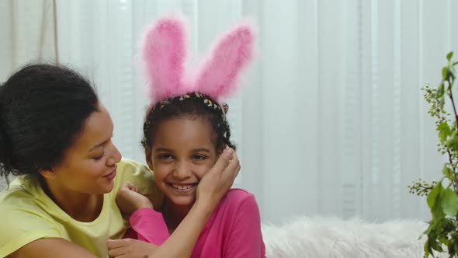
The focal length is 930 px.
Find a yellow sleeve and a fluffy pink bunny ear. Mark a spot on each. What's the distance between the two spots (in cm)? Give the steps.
Yellow sleeve: pixel (138, 179), depth: about 174.8 cm
Fluffy pink bunny ear: pixel (164, 57), depth: about 168.7 cm
Offset in the image plane: about 23.0 cm
Depth offset = 174.8 - 168.7 = 6.1 cm
Total distance = sqrt(offset in the image plane^2 + depth offset^2) = sqrt(23.0^2 + 6.1^2) = 23.8 cm
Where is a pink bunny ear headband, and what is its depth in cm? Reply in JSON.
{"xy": [207, 74], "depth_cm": 171.2}
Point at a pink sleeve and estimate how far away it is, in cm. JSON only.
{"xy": [149, 226], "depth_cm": 161.2}
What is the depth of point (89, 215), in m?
1.644
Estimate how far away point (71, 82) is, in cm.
154.3
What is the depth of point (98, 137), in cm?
153.4
